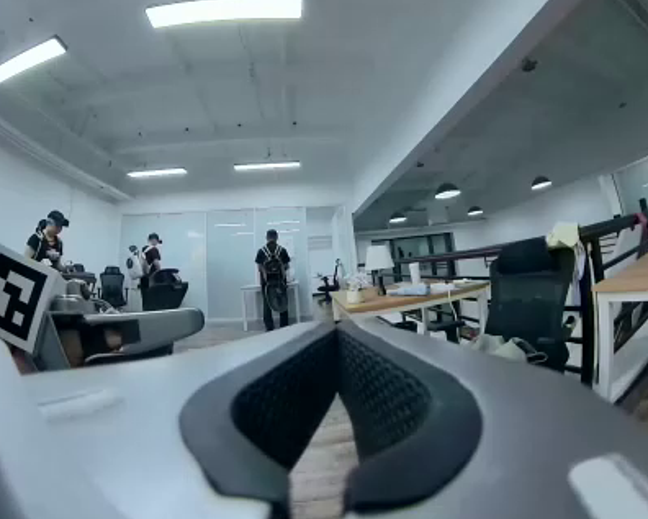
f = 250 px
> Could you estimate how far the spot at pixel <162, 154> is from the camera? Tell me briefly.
Roughly 479 cm from the viewpoint.
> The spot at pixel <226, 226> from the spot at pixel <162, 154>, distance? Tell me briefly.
Around 231 cm, point to point.
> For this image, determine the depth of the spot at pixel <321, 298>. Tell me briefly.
Roughly 648 cm.
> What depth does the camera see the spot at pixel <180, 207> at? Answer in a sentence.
The camera is 505 cm from the spot at pixel <180, 207>.
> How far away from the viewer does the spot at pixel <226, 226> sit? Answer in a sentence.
The camera is 516 cm from the spot at pixel <226, 226>.
